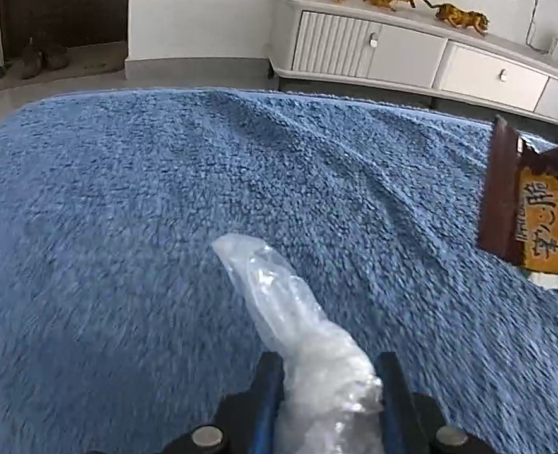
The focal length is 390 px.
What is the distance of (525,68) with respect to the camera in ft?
4.52

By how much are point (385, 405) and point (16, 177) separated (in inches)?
10.07

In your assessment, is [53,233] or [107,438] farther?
[53,233]

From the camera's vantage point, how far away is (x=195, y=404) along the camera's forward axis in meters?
0.13

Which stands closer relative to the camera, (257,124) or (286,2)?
(257,124)

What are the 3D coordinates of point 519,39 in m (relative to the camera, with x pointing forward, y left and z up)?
(1.537, -1.178, 1.000)

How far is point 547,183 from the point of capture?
0.18 metres

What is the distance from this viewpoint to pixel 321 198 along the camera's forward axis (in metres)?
0.23

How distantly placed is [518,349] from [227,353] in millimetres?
143

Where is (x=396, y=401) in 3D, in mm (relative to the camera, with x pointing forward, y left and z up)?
(87, -29, -44)

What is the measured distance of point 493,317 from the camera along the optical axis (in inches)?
6.99

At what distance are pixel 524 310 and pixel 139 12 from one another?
165.1 cm

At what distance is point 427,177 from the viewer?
0.879ft

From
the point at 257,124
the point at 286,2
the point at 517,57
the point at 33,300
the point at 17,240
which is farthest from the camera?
the point at 517,57

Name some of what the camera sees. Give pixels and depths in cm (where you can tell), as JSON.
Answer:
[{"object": "blue rug", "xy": [83, 247], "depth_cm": 18.2}, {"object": "crumpled clear bag", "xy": [317, 392]}]

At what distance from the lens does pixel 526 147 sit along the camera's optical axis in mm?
182

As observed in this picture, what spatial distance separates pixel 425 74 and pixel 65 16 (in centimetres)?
189.4

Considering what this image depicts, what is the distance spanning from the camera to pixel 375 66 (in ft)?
4.41
